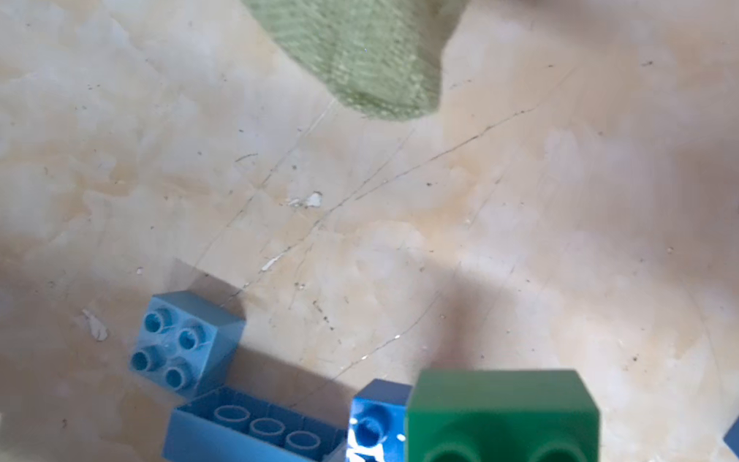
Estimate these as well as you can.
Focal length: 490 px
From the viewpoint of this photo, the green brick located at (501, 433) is 7.7 cm away.
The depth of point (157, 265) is 25.5 cm.
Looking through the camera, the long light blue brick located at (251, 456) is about 20.2 cm away.
